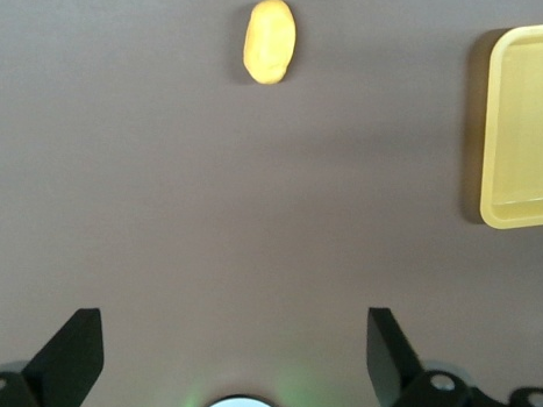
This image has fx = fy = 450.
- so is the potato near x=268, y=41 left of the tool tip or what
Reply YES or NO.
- NO
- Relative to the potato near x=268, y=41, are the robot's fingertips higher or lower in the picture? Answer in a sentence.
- In the picture, the robot's fingertips appear lower than the potato near x=268, y=41.
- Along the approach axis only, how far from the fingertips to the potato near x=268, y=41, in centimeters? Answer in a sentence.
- The along-axis distance from the fingertips to the potato near x=268, y=41 works out to 33.2 centimeters.
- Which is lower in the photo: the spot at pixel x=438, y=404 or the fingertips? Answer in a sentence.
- In the photo, the spot at pixel x=438, y=404 appears lower than the fingertips.
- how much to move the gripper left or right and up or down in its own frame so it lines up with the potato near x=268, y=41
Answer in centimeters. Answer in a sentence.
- Aligning the claw with the potato near x=268, y=41 in the gripper frame takes 1.4 centimeters to the right and 16.9 centimeters up.
